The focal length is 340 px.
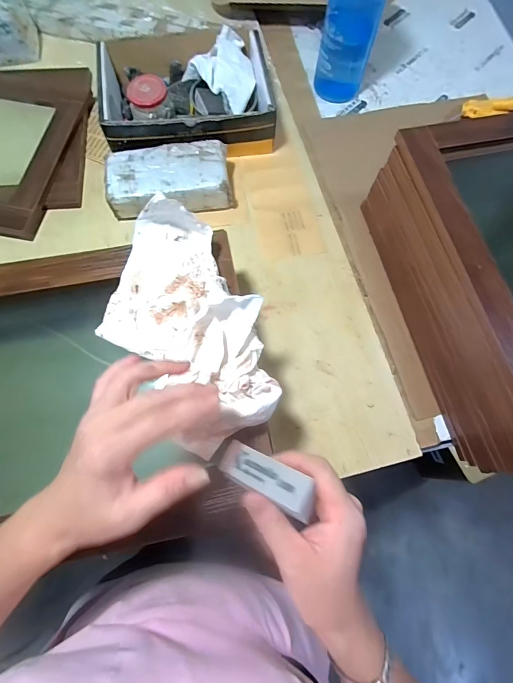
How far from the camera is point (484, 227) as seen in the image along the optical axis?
693 millimetres

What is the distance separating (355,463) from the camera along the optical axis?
19.61 inches

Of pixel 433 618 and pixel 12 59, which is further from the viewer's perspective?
pixel 433 618

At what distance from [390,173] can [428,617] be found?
145.8 centimetres

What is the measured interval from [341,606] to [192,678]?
0.378 ft

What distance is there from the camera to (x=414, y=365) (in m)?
0.553

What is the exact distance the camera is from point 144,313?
38.8 centimetres

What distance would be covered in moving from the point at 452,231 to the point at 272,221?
0.995 feet

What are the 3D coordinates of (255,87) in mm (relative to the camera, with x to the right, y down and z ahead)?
(-2, -484, 648)

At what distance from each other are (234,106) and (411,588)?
1.566 metres

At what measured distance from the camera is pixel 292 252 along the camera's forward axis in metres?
0.610

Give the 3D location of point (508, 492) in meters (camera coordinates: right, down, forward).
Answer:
(0.960, 0.573, 1.308)

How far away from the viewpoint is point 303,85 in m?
0.767

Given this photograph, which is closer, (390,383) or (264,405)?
(264,405)

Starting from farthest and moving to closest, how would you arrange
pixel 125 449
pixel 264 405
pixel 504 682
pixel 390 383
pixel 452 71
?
pixel 504 682 > pixel 452 71 > pixel 390 383 > pixel 264 405 > pixel 125 449

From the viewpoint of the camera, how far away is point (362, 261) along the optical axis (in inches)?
24.41

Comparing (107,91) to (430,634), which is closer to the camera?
(107,91)

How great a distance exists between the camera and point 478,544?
4.113 feet

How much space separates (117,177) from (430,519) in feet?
4.822

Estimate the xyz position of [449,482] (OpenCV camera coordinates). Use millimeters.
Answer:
(728, 533, 1298)

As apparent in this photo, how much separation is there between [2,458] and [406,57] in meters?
1.186

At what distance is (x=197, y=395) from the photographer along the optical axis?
256 mm

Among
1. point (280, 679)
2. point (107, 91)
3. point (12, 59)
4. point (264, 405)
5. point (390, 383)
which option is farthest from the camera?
point (12, 59)
